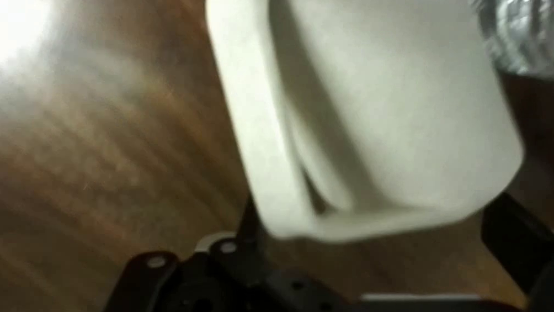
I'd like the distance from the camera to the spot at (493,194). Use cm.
13.1 centimetres

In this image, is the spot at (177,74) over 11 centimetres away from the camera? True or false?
true

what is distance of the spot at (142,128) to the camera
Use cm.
19.0 centimetres

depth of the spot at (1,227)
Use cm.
20.1 centimetres

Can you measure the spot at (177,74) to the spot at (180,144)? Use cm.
3.3 centimetres

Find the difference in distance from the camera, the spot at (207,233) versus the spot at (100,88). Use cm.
3.0 centimetres

